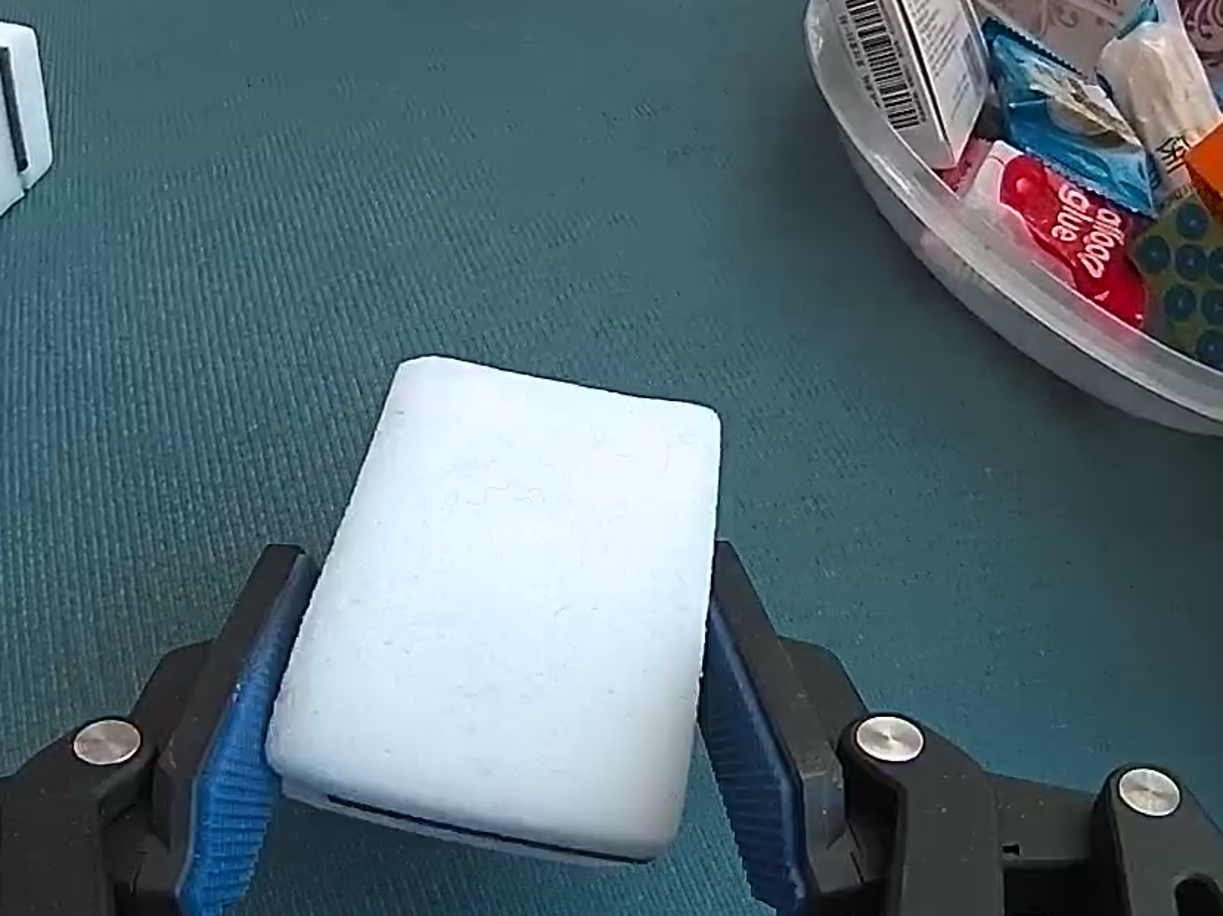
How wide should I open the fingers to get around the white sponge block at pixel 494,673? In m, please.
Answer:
0.044 m
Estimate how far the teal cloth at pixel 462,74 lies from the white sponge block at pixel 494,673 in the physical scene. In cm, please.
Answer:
21.1 cm
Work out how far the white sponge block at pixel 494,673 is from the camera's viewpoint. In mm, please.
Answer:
94 mm
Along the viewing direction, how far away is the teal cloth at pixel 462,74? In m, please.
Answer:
0.270 m
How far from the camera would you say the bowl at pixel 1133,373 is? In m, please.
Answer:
0.167 m
